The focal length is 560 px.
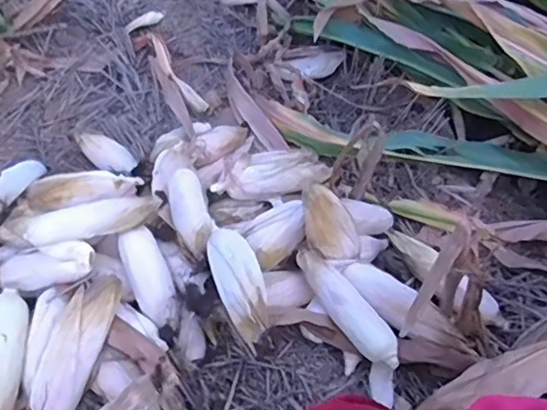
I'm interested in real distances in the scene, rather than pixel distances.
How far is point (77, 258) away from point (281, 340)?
351 mm

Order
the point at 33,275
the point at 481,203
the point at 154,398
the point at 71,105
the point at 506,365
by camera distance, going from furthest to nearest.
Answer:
the point at 71,105
the point at 481,203
the point at 33,275
the point at 154,398
the point at 506,365

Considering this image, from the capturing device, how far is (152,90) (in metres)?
1.458

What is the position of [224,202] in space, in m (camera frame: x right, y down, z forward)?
(-0.094, -0.004, 1.062)

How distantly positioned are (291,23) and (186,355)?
1039mm

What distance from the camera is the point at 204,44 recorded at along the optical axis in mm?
1623

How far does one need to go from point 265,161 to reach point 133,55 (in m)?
0.695

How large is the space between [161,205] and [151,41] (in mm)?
799

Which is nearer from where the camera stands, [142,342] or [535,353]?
[535,353]

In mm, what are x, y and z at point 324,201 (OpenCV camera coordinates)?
(86, -7, 943)

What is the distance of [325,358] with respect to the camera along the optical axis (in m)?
0.884

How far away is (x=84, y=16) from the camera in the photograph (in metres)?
1.827

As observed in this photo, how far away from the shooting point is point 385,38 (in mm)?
1333

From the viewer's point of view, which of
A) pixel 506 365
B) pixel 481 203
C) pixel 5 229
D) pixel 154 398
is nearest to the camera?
pixel 506 365

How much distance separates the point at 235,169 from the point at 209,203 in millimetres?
82

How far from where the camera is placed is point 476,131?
4.168 ft

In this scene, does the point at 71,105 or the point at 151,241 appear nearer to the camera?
the point at 151,241

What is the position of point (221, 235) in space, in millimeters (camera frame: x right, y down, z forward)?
(-83, 48, 898)

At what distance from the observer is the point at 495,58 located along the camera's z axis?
1201 mm

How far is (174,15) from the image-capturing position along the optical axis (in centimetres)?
178.6

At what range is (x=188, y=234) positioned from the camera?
36.29 inches

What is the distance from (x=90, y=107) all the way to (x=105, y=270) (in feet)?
2.195

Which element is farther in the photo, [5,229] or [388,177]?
[388,177]
